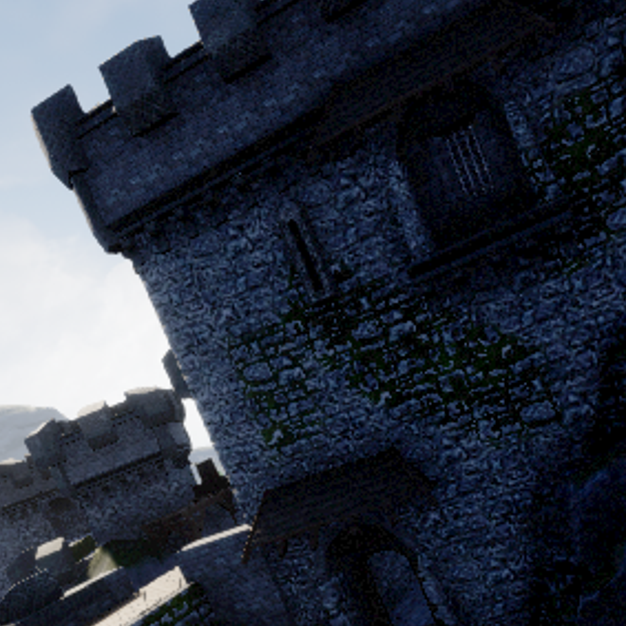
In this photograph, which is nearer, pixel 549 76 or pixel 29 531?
pixel 549 76

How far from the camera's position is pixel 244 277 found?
2038 centimetres

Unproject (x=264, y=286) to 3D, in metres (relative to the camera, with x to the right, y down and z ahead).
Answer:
(-1.18, -0.57, 20.12)

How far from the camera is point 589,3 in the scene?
15954 mm

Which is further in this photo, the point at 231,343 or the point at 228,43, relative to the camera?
the point at 231,343

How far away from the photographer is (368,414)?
19.0m

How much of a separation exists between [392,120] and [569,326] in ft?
21.5

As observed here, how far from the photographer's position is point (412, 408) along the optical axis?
18378mm

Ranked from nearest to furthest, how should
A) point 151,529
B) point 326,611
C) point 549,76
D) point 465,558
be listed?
point 549,76
point 465,558
point 326,611
point 151,529

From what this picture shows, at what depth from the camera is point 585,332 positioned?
1625cm

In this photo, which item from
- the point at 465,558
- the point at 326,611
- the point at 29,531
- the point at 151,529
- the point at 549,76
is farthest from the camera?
the point at 29,531

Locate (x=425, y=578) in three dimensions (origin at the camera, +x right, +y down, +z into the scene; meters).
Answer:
(3.02, 7.25, 18.23)

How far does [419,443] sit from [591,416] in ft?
15.1

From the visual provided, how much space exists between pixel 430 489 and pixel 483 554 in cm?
237

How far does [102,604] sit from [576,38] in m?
21.0

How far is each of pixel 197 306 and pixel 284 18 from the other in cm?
764

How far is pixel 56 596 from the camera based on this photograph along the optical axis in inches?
874

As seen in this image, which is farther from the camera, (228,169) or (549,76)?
(228,169)

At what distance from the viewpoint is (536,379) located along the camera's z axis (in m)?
16.8

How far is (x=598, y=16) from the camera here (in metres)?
15.9

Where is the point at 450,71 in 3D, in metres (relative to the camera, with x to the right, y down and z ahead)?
(3.11, -5.14, 16.28)

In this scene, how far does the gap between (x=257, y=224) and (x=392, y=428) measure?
21.2ft

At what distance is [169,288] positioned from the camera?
21.5 metres
